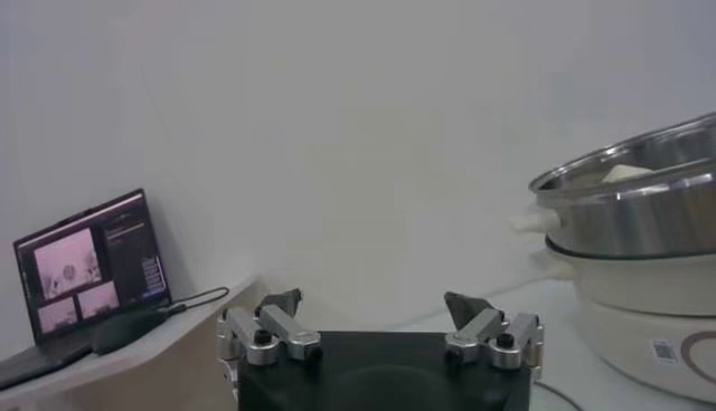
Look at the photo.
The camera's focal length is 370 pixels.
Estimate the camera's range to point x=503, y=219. Approx. 70.8 cm
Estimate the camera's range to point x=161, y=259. Approx. 79.9 cm
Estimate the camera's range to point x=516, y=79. Approx. 68.0 cm
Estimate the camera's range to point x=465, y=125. Approx. 70.1 cm
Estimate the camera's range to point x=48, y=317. Approx. 85.3 cm
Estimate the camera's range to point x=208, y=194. Approx. 80.0 cm
